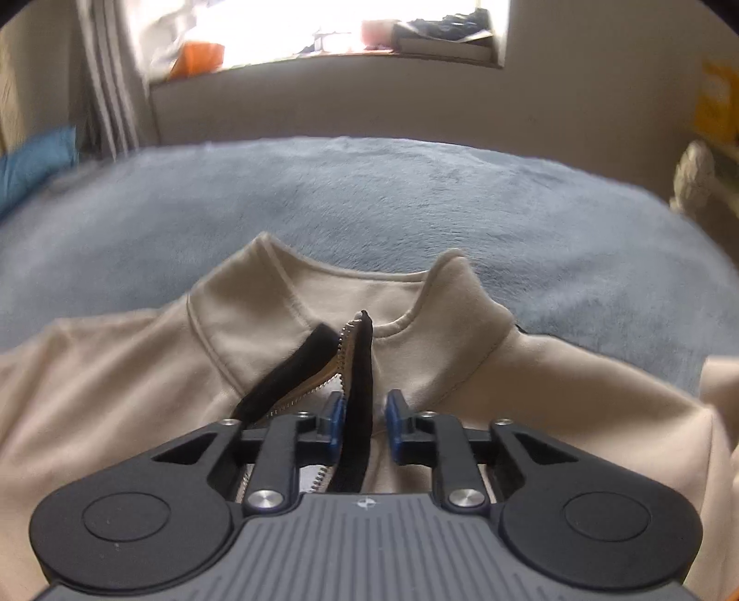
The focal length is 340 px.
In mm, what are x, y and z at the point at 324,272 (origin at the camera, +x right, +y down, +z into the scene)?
(-30, -31, 224)

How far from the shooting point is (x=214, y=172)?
15.28 inches

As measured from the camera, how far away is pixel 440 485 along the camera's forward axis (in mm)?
63

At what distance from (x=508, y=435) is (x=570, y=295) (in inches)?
6.93

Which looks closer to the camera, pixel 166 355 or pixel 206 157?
pixel 166 355

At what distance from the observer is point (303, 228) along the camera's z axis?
27.2 cm

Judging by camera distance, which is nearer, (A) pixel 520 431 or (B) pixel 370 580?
(B) pixel 370 580

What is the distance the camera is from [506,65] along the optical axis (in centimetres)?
77.9

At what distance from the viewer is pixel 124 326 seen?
0.18 metres

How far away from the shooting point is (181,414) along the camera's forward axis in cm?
13.7

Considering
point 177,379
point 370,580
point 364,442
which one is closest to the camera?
point 370,580

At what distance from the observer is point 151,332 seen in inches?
6.54

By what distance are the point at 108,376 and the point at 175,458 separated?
0.412 feet

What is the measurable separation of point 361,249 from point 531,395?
0.16 meters

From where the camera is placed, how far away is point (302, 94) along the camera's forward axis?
96.1cm

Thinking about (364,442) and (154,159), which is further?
(154,159)

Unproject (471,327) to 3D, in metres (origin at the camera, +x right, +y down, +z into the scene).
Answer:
(0.049, 0.004, 0.162)

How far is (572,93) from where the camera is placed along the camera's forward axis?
76.3 centimetres

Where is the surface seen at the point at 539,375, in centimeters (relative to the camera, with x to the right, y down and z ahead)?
(8.3, 2.7, 15.3)

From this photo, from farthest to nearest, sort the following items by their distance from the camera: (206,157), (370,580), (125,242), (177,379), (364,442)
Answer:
(206,157)
(125,242)
(177,379)
(364,442)
(370,580)

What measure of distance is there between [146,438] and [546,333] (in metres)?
0.22

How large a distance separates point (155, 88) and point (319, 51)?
0.81m

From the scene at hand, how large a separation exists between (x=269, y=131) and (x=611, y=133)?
3.851ft
